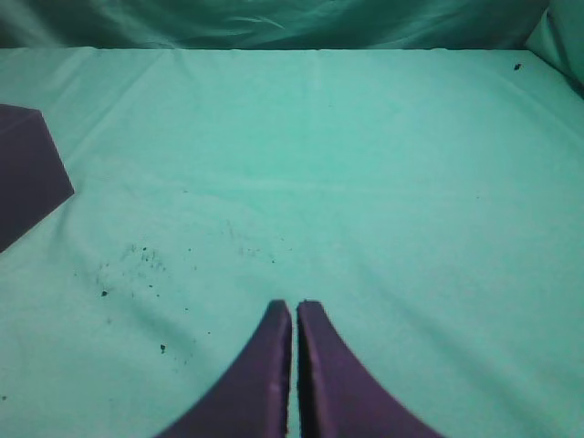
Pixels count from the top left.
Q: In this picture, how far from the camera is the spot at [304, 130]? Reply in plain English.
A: Estimated at 0.474m.
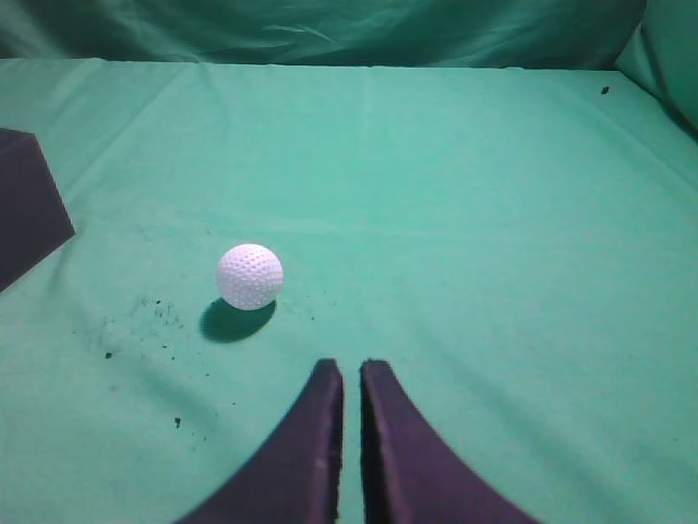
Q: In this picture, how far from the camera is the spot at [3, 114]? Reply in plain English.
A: Estimated at 0.586m.
